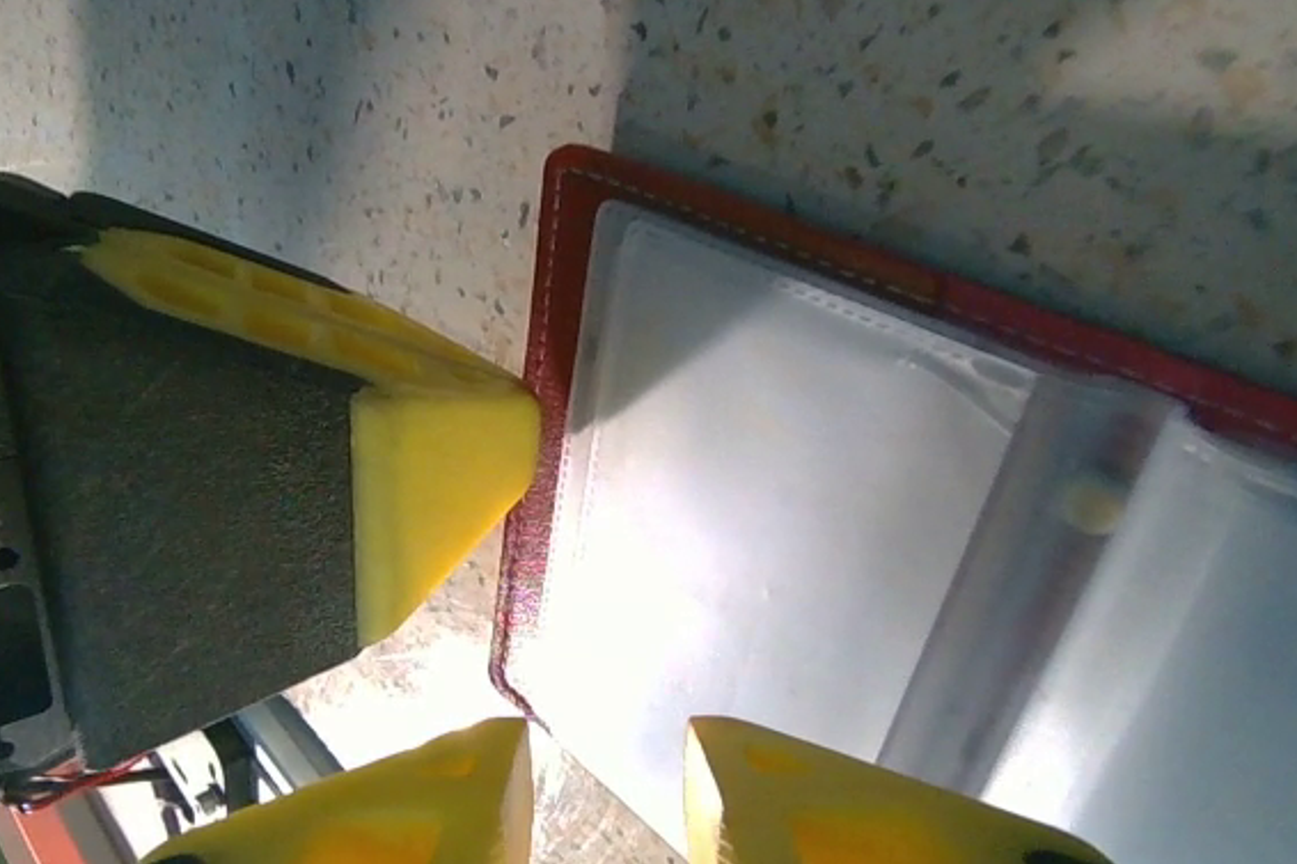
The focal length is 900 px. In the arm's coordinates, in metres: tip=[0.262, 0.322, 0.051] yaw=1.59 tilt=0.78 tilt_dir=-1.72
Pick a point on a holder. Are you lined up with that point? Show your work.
Holder: at (821, 535)
Spot straight below the gripper: (804, 623)
Error right in the image ≈ 0.001 m
Error up in the image ≈ 0.013 m
Image right, in the arm's axes = (cos(yaw), sin(yaw)) = (cos(1.59), sin(1.59)) = (-0.019, 1.000)
Image up, in the arm's axes = (-sin(yaw), cos(yaw)) = (-1.000, -0.019)
Move = error right × image right + error up × image up = 0.001 × (-0.019, 1.000) + 0.013 × (-1.000, -0.019) = (-0.013, 0.001) m
New position = tip + move = (0.262, 0.322) + (-0.013, 0.001) = (0.249, 0.323) m
Length of the move = √((-0.013)² + 0.001²) = 0.013 m
Lined up (within 0.02 m)? 0.013 < 0.02, so yes
